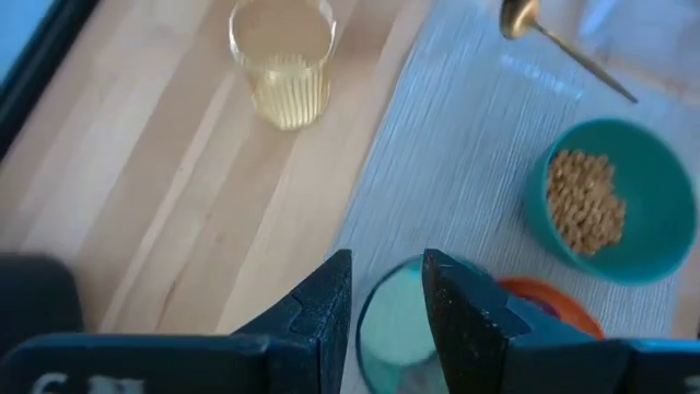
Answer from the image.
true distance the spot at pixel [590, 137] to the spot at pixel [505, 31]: 132 mm
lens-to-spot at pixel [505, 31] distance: 302 mm
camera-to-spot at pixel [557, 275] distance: 364 mm
